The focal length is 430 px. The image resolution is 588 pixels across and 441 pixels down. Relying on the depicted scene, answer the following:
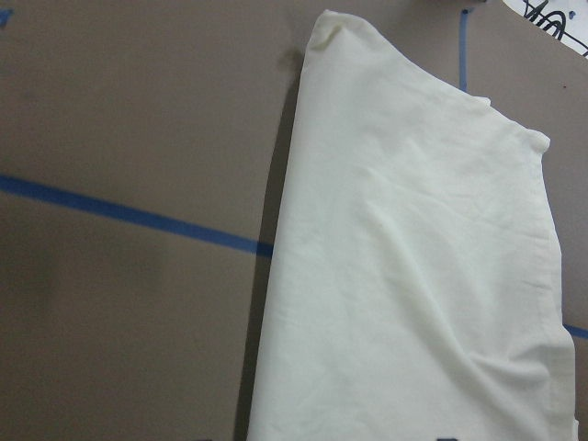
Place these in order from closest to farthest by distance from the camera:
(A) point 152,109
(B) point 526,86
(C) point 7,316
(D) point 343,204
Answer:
(C) point 7,316, (A) point 152,109, (D) point 343,204, (B) point 526,86

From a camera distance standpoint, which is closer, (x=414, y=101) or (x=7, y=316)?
(x=7, y=316)

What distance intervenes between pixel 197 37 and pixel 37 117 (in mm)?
119

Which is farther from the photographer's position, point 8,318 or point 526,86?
point 526,86

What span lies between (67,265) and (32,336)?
0.038m

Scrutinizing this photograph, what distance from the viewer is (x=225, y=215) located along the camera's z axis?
27.6 centimetres

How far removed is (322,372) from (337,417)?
0.031 m

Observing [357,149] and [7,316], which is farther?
[357,149]

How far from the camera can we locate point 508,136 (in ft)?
1.461

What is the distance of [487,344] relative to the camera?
355 mm

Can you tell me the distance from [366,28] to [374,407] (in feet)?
0.979

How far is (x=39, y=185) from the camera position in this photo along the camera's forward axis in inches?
9.07

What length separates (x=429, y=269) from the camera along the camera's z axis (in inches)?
13.47

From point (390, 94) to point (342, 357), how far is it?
0.225 metres

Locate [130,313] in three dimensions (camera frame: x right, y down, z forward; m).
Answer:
(-0.091, 0.050, 0.236)

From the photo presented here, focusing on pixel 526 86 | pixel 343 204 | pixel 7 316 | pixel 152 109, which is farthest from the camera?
pixel 526 86

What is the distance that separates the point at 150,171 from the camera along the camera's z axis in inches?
10.24

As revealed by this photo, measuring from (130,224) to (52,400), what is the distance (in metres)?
0.098

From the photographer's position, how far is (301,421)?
0.863 feet

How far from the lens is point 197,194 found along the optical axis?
270mm

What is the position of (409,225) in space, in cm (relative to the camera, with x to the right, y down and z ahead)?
(9.2, 0.2, 34.1)

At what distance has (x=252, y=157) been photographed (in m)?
0.294

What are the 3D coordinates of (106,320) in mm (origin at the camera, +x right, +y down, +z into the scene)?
(-101, 52, 230)
